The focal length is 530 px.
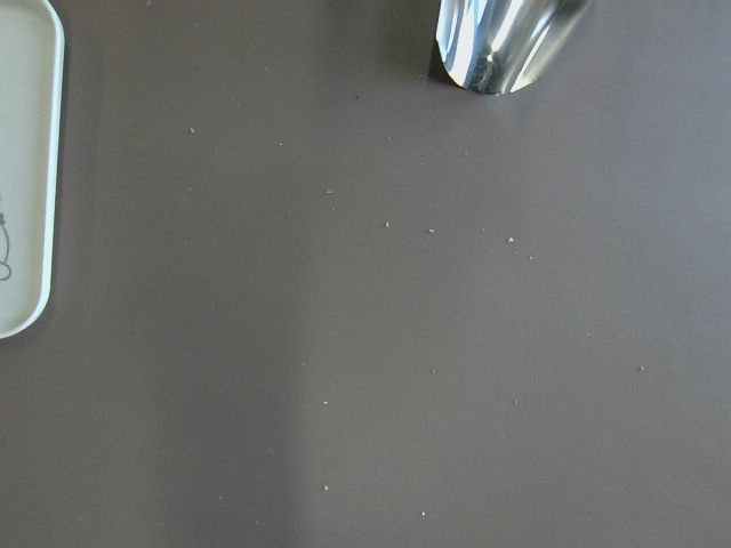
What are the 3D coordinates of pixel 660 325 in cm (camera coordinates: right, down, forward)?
(19.4, 3.5, 34.8)

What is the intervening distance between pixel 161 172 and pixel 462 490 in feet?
0.93

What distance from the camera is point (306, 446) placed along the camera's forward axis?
0.34 meters

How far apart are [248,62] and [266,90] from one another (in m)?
0.02

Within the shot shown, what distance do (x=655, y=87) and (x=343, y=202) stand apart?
217 millimetres

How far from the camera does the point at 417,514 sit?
348 millimetres

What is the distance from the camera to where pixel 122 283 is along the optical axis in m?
0.34

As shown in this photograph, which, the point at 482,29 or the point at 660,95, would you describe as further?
the point at 660,95

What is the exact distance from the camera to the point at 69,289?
0.34 meters

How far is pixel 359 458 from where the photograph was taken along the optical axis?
1.134 ft

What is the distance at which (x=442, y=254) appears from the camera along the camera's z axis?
343mm

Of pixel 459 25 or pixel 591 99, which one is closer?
pixel 459 25

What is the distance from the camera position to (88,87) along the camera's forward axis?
1.098 ft

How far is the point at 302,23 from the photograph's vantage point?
337 millimetres

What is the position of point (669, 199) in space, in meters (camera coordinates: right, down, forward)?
(0.199, -0.048, 0.346)

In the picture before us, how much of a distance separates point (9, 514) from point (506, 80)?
423 mm

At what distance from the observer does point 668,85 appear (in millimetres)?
344

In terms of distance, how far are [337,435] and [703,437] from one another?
0.24 metres

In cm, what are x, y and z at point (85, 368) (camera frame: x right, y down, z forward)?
(-18.1, 6.2, 34.0)

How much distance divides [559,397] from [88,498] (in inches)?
12.36
